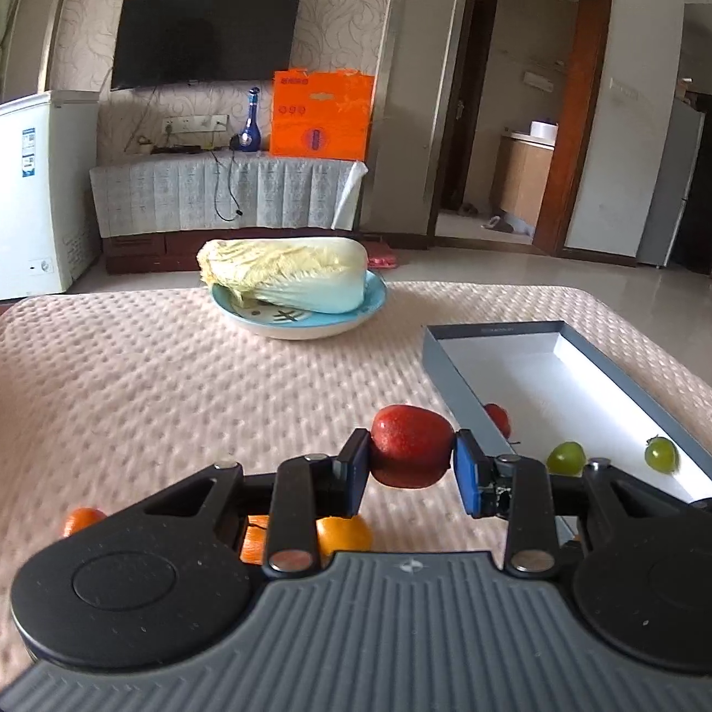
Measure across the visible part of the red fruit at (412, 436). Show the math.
Physical size ≈ 3.0 cm
Opposite edges: (411, 488), (413, 406)
Size in the image = √((413 − 411)² + (488 − 406)²) = 82 px
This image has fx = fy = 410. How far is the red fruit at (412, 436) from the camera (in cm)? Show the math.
Depth = focal length × physical size ÷ size in the image = 410 × 3.0 ÷ 82 = 15.0 cm
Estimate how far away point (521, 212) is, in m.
3.136
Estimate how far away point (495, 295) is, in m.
0.599
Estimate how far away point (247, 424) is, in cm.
29.5
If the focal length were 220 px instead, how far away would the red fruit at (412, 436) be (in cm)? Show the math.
Depth = focal length × physical size ÷ size in the image = 220 × 3.0 ÷ 82 = 8.0 cm
